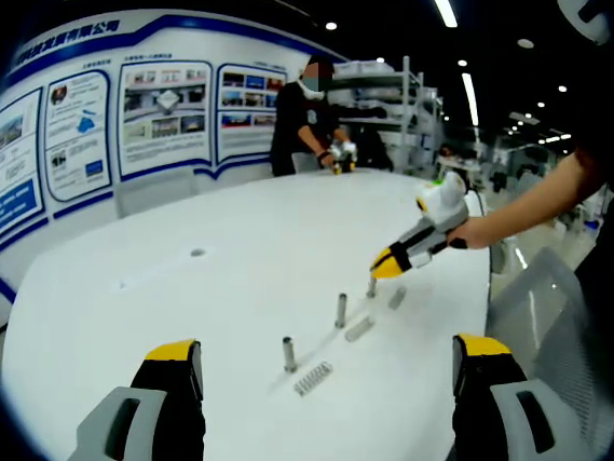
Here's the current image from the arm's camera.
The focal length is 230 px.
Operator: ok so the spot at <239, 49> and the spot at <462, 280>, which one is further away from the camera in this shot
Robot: The spot at <239, 49>
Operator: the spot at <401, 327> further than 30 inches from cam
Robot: No
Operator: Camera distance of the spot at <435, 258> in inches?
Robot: Approximately 19.4 inches
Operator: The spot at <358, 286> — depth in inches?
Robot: Approximately 16.0 inches
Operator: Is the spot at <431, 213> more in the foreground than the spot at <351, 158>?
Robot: Yes
